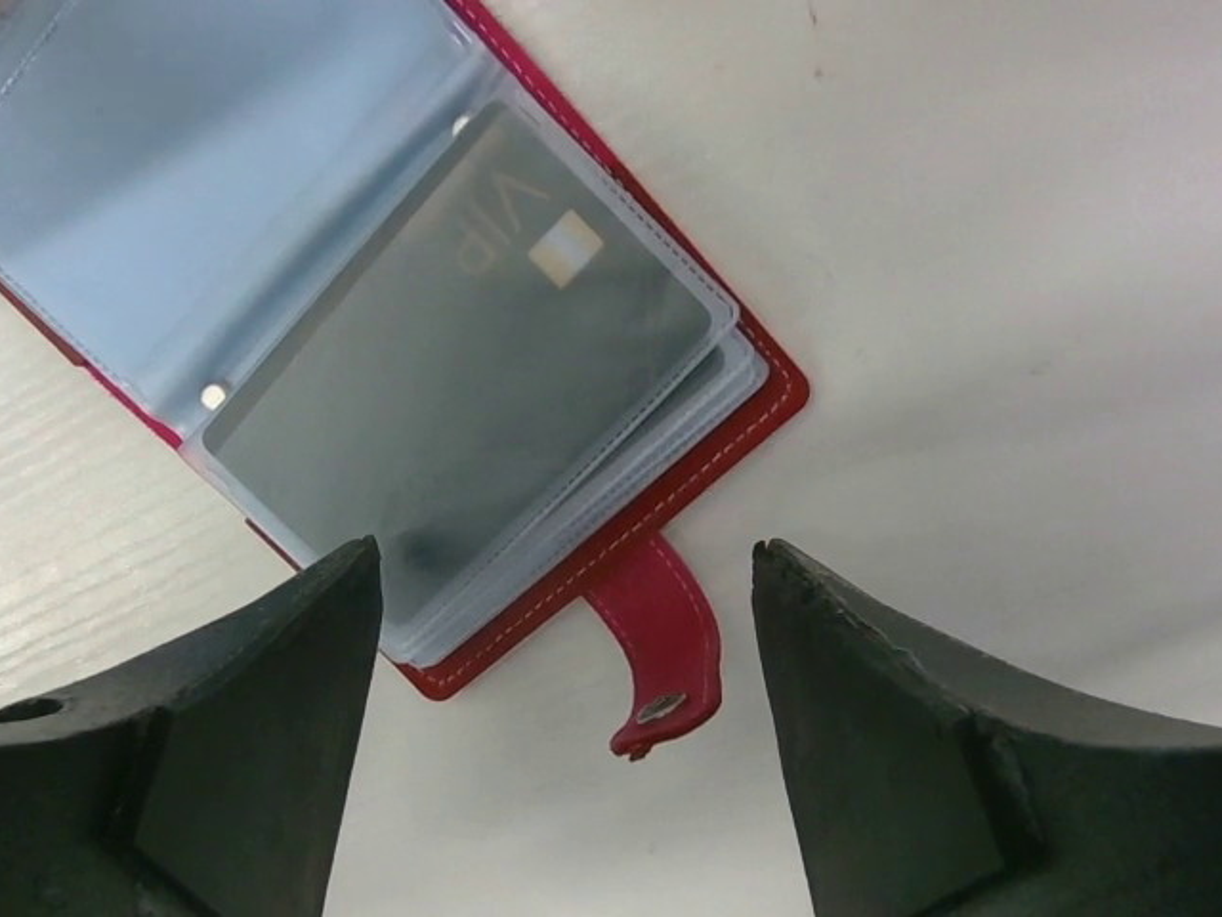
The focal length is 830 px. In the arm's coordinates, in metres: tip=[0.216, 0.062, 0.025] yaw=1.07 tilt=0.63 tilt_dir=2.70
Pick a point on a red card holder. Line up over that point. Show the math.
Red card holder: at (625, 572)
Spot straight below the gripper: (566, 534)
Gap right in the picture ≈ 0.012 m
Gap up in the picture ≈ -0.009 m
Picture right, in the arm's axes = (cos(yaw), sin(yaw)) = (cos(1.07), sin(1.07)) = (0.480, 0.877)
Picture up, in the arm's axes = (-sin(yaw), cos(yaw)) = (-0.877, 0.480)
Move = gap right × picture right + gap up × picture up = 0.012 × (0.480, 0.877) + (-0.009) × (-0.877, 0.480) = (0.014, 0.006) m
New position = tip + move = (0.216, 0.062) + (0.014, 0.006) = (0.230, 0.068) m
Distance to move = √(0.014² + 0.006²) = 0.015 m
Lined up to begin with (within 0.02 m)? 0.015 < 0.02, so yes
